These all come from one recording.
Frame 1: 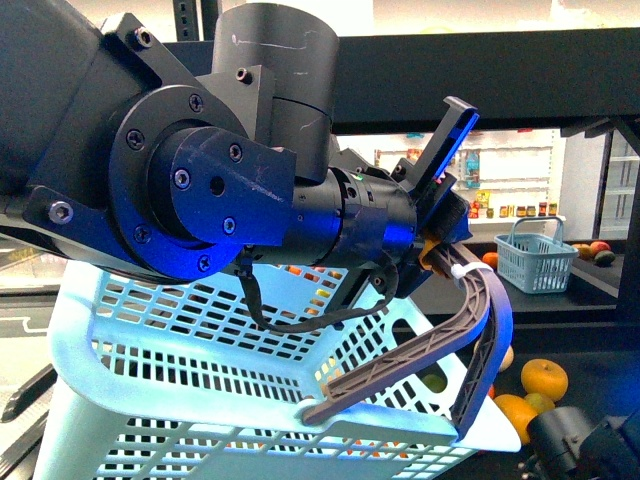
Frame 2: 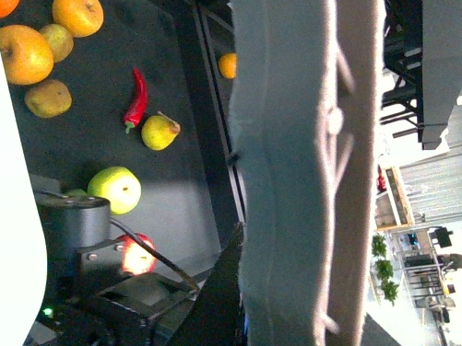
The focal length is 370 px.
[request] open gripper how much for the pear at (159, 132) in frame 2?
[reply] About 6.8 cm.
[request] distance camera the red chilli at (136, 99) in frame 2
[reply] About 74.1 cm.
